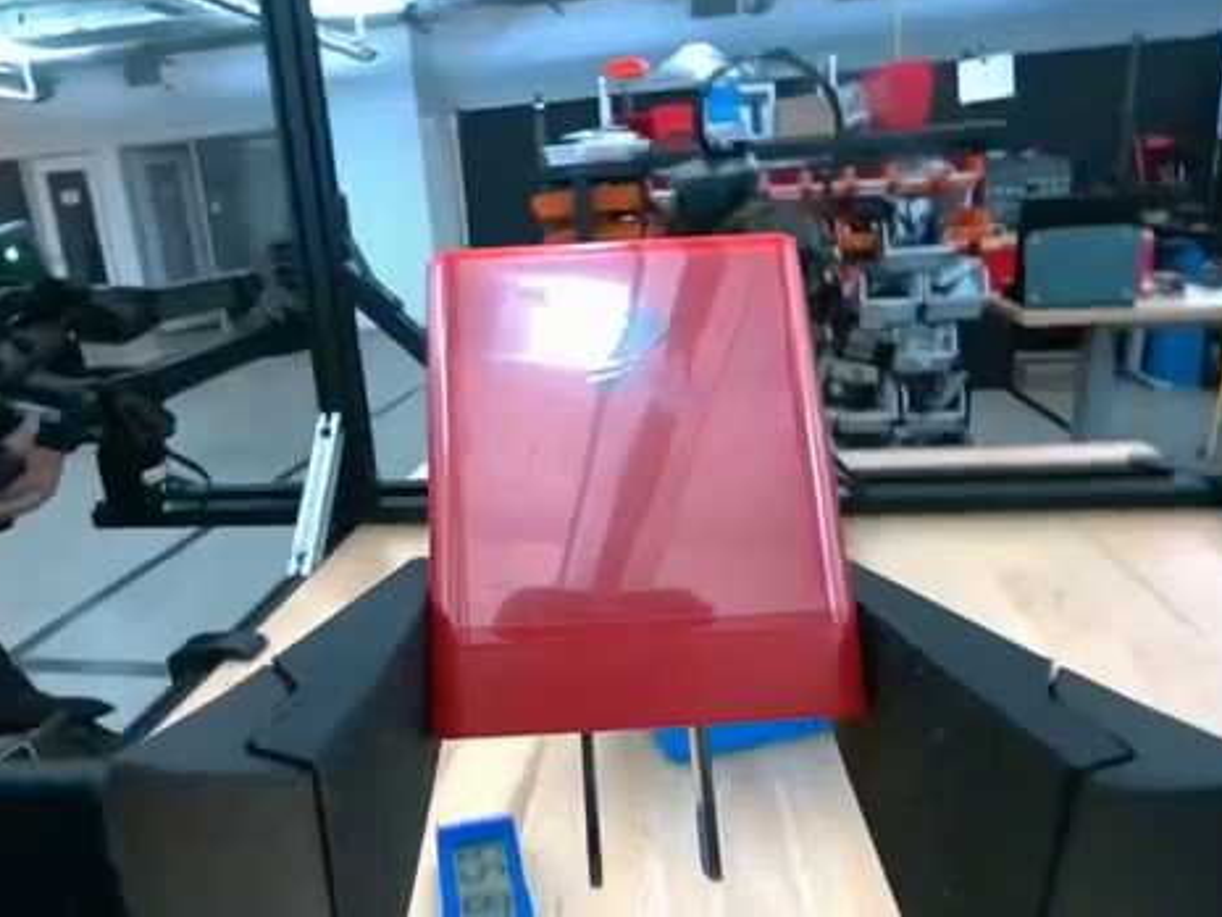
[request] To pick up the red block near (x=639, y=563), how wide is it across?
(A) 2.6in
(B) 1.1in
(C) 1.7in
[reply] C
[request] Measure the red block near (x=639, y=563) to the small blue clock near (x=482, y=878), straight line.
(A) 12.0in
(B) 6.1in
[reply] A
